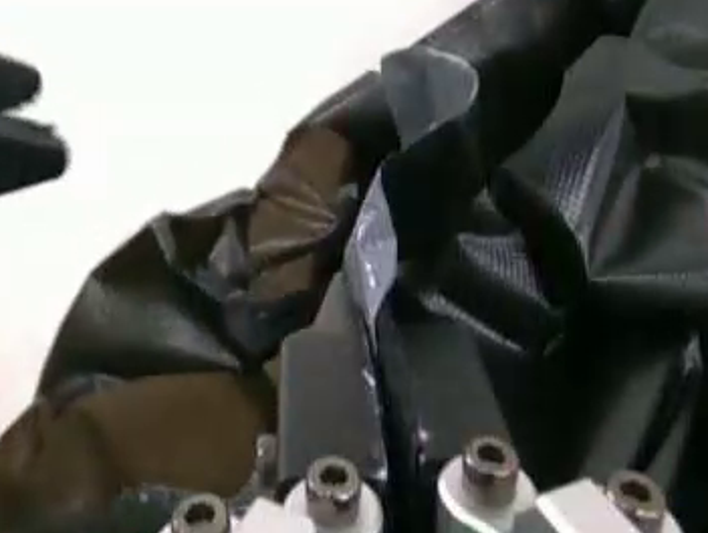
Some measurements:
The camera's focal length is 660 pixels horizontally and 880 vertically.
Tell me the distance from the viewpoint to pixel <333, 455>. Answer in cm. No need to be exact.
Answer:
10 cm
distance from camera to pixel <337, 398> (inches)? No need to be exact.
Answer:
4 in
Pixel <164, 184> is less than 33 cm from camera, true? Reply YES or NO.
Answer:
NO
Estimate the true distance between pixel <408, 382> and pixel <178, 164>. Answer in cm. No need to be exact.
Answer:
37 cm
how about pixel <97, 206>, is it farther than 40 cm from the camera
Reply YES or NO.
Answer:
YES
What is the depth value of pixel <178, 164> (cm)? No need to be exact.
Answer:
45 cm
